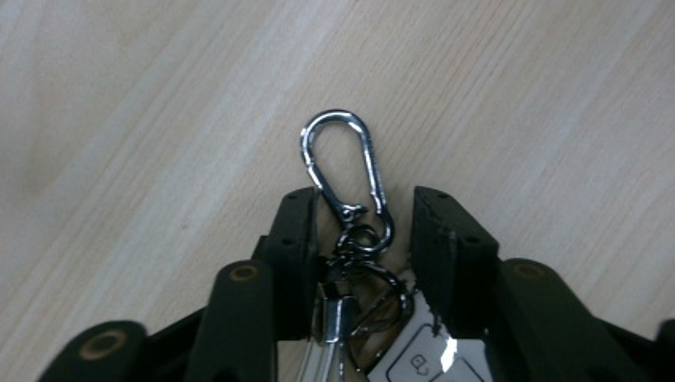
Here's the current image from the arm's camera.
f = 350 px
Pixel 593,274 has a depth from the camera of 11.3 cm.
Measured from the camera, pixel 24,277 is 11.4 cm away.
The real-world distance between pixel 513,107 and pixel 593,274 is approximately 6.1 cm.
